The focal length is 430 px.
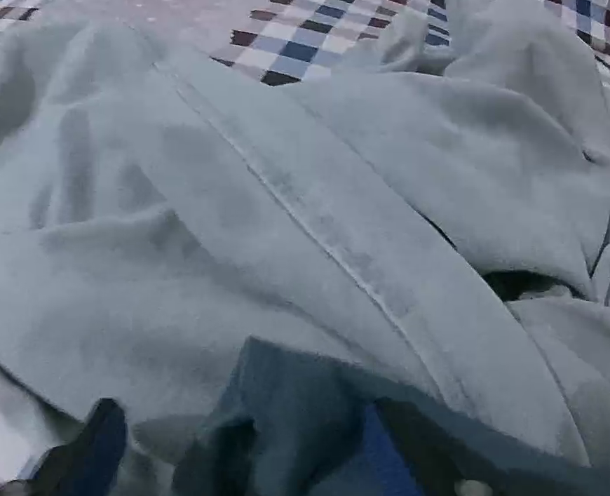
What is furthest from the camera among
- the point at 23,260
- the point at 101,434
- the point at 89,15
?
the point at 89,15

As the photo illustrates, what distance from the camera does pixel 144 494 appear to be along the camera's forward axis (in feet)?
0.382

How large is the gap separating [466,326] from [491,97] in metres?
0.121

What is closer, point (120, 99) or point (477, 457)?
point (477, 457)

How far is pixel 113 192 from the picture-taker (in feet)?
0.523

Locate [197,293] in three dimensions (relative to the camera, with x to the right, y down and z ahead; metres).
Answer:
(-0.034, 0.014, 0.132)

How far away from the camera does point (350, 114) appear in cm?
17.2

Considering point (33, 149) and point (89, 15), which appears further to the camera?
point (89, 15)

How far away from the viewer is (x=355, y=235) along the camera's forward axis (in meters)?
0.142

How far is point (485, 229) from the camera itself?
149mm

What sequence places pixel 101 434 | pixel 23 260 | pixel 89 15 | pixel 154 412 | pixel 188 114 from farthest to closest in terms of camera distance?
1. pixel 89 15
2. pixel 188 114
3. pixel 23 260
4. pixel 154 412
5. pixel 101 434

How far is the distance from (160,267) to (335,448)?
0.266 ft

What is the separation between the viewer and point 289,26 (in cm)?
33.2

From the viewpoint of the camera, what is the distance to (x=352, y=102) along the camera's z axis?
0.176m

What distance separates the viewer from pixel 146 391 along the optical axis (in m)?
0.120

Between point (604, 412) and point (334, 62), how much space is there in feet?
0.898

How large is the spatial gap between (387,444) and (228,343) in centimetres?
5.6

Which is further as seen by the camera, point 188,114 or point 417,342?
point 188,114

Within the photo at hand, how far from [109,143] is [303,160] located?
8.6 centimetres

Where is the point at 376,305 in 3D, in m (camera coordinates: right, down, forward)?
(0.022, 0.017, 0.129)

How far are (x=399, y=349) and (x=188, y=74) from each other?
0.176 meters

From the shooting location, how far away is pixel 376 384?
111 millimetres

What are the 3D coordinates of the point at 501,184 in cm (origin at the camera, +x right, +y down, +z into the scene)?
(8.1, -2.7, 16.4)
